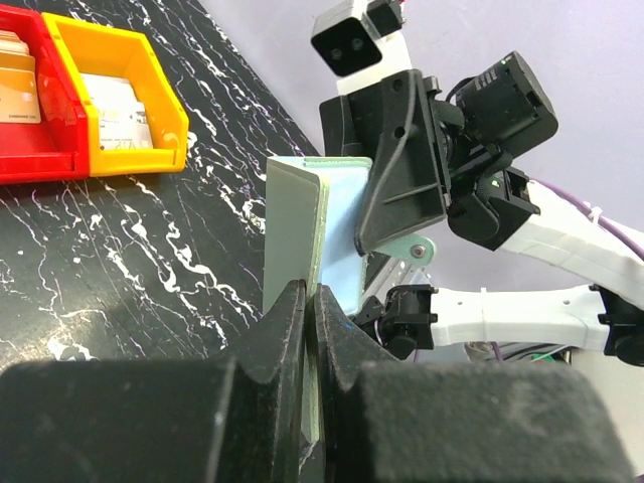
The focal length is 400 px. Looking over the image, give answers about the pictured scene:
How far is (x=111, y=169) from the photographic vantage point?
44.4 centimetres

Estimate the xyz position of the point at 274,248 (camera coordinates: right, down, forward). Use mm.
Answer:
(-17, 1, 168)

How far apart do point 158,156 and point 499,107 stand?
1.260ft

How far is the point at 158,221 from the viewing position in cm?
49.3

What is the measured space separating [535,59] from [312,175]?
60.1 cm

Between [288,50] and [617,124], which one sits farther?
[288,50]

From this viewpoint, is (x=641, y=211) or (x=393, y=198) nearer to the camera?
(x=393, y=198)

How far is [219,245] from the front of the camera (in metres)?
0.54

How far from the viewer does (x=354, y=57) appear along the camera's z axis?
0.28 meters

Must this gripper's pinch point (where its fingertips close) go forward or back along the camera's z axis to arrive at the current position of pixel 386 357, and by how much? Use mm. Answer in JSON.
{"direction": "back", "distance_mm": 69}

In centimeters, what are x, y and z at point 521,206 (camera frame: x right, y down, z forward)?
(18.3, -3.4, 34.6)

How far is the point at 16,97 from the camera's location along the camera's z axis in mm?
425

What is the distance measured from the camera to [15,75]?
0.42 meters

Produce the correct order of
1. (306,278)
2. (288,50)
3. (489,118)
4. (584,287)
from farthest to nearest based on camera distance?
(288,50), (584,287), (489,118), (306,278)

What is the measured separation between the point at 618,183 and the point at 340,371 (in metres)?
0.71

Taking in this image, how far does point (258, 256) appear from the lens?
0.57 meters

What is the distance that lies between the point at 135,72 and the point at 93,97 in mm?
71

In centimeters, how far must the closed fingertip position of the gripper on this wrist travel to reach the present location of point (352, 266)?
8.7

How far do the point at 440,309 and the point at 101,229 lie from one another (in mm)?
420

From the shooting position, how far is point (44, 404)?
0.03m

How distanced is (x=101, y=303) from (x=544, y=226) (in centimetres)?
44.2

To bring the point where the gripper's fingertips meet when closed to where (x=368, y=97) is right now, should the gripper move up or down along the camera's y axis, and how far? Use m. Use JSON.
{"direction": "up", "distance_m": 0.122}

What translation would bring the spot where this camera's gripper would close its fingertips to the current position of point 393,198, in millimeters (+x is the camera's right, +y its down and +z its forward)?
(50, -46, 89)

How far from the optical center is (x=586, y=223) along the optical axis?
365mm

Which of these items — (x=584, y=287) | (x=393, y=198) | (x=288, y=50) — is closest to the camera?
(x=393, y=198)

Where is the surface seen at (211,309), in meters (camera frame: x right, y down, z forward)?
(-0.127, 0.080, 0.485)
